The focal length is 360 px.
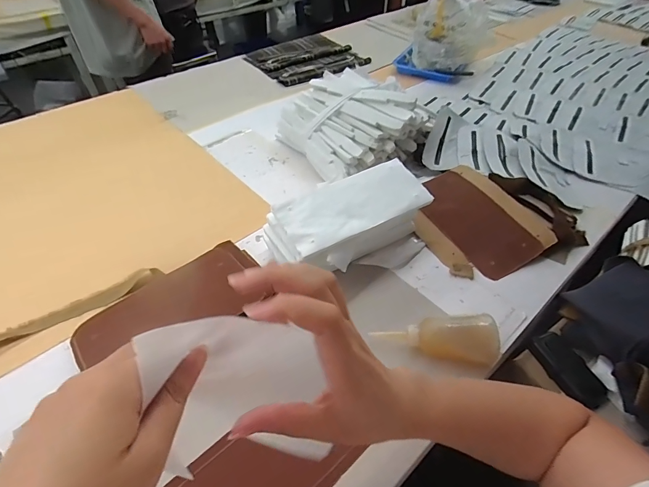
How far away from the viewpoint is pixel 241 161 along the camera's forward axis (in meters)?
0.844

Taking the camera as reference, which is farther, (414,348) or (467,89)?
(467,89)

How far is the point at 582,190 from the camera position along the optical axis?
777 mm

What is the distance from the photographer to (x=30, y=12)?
1532 mm

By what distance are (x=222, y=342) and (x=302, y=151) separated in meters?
0.645

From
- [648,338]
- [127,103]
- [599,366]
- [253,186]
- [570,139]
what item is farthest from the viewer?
[127,103]

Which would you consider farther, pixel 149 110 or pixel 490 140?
pixel 149 110

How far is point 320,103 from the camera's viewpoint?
0.811 m

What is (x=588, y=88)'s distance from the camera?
110.5cm

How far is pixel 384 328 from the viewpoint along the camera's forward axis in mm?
526

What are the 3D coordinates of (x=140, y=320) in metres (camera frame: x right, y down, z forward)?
(-0.276, 0.115, 0.539)

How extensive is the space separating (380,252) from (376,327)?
152 mm

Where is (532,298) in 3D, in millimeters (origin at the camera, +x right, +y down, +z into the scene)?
(342, 90, 591)

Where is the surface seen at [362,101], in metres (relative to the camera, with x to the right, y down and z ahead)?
(0.080, -0.304, 0.770)

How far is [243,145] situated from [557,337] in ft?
2.464

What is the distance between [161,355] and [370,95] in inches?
27.93

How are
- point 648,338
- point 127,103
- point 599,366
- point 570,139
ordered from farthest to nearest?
1. point 127,103
2. point 570,139
3. point 599,366
4. point 648,338

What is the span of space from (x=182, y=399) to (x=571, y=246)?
27.62 inches

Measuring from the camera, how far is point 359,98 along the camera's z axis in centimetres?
77.5

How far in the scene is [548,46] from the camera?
4.352 feet

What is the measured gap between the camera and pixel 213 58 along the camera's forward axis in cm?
180.4

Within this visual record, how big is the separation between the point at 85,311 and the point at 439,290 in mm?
577
